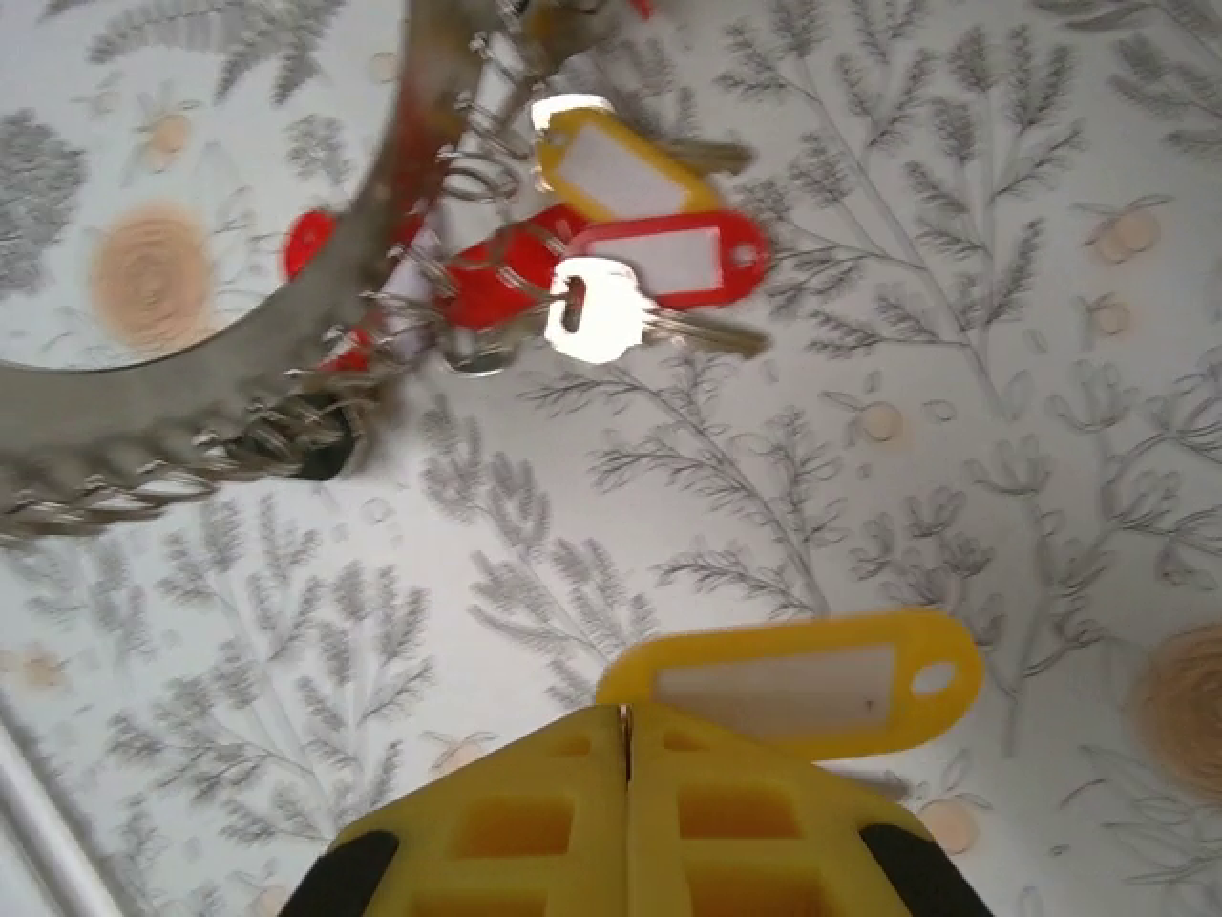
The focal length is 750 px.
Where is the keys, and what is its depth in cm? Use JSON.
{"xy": [640, 258], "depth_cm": 18.3}
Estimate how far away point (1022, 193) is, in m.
0.170
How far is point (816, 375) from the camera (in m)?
0.178
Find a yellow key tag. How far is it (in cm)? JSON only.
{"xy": [802, 682], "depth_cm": 9.1}
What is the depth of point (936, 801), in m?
0.170
